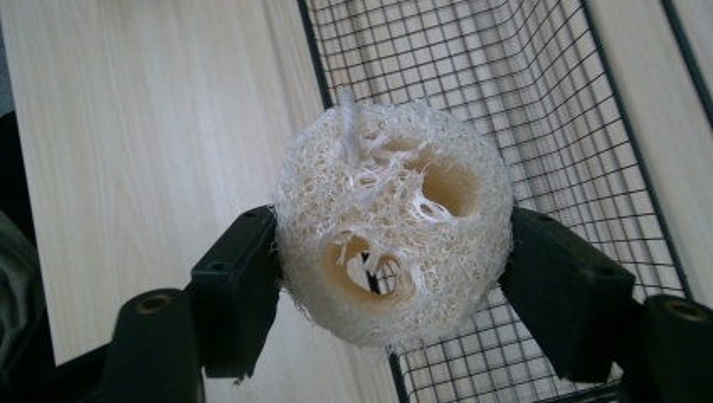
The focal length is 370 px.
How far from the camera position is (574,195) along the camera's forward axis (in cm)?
25.5

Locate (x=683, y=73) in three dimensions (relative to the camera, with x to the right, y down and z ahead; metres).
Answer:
(0.234, -0.092, 0.259)

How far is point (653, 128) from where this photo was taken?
256mm

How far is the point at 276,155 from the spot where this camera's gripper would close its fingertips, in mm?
178

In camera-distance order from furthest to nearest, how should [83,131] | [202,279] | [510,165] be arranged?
[83,131] → [510,165] → [202,279]

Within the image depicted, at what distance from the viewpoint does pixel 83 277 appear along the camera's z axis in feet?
0.884

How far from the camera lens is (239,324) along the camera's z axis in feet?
0.227

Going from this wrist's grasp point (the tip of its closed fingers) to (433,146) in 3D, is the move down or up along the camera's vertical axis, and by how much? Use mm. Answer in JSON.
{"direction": "up", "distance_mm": 19}

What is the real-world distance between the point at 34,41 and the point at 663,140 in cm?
48.6

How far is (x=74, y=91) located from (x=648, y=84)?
1.421 ft

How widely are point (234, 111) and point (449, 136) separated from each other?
0.230 metres

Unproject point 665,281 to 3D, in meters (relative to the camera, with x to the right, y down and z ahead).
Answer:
(0.209, 0.054, 0.245)

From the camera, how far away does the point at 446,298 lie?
0.273 ft

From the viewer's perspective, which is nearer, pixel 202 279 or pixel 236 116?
pixel 202 279

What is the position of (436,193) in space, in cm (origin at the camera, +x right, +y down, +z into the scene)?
(2.0, -0.2, 9.0)

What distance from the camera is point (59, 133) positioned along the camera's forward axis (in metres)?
0.284

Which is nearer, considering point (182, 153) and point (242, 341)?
point (242, 341)

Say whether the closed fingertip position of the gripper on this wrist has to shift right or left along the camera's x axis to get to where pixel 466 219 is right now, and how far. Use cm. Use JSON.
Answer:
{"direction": "right", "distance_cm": 1.7}

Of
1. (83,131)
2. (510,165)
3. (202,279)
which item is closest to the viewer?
(202,279)

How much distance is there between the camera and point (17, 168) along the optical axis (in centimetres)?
37.8

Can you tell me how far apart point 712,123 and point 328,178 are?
0.310m

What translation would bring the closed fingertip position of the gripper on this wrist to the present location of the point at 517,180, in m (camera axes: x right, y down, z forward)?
(0.105, -0.021, 0.146)

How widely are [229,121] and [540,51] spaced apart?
23.8 cm

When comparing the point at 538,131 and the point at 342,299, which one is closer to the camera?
the point at 342,299

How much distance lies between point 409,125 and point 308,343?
212 millimetres

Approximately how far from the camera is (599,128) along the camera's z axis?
10.20 inches

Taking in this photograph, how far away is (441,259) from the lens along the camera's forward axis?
0.273 ft
